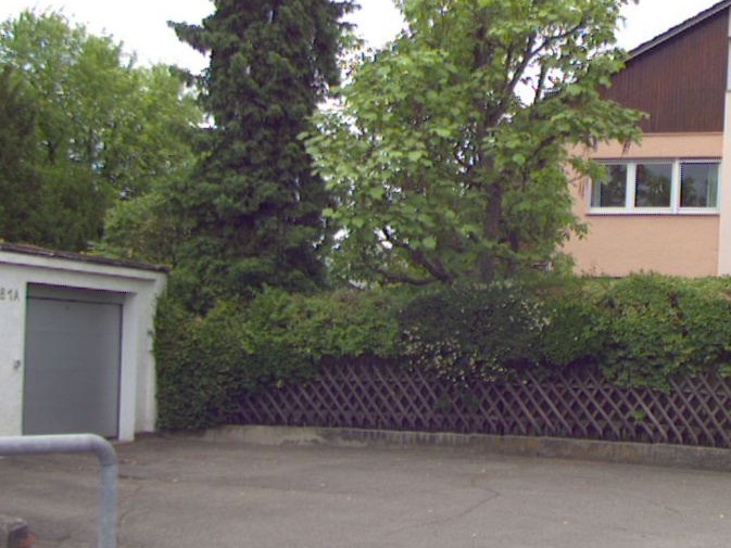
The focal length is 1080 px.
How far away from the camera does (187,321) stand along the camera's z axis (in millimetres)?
16032

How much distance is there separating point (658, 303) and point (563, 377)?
5.36ft

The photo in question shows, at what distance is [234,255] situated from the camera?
16.3m

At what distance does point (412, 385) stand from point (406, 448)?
0.84 metres

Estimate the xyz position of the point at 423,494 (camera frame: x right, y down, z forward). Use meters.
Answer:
(0.58, 2.12, 10.64)

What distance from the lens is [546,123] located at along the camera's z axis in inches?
549

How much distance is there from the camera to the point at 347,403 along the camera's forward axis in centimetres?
1521

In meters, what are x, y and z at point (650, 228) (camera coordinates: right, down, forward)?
(6.37, -0.97, 24.07)

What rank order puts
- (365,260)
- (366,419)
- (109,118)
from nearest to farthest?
(366,419), (365,260), (109,118)

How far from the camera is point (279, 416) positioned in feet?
51.5

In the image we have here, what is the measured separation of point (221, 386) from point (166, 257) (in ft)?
6.91

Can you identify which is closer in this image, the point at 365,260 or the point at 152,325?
the point at 152,325

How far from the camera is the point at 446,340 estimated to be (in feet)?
46.7

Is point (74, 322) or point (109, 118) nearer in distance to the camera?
point (74, 322)

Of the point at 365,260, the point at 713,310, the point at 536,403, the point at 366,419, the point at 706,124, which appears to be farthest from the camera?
the point at 706,124

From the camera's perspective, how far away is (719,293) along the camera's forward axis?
12548 mm

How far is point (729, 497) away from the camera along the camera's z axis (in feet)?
34.3

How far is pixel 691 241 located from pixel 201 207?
12.1m

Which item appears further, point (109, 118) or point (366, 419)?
point (109, 118)

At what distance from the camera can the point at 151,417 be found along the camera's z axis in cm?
1617

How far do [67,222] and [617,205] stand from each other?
46.1ft

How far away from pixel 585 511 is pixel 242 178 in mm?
7996

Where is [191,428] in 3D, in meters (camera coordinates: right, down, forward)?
(-2.60, 2.23, 16.13)
